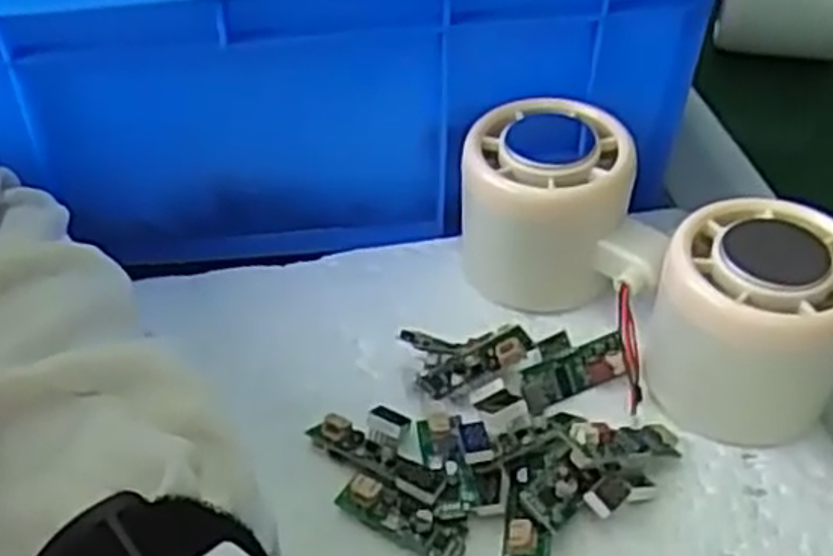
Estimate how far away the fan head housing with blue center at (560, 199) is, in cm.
34.8
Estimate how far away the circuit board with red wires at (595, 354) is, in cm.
32.0
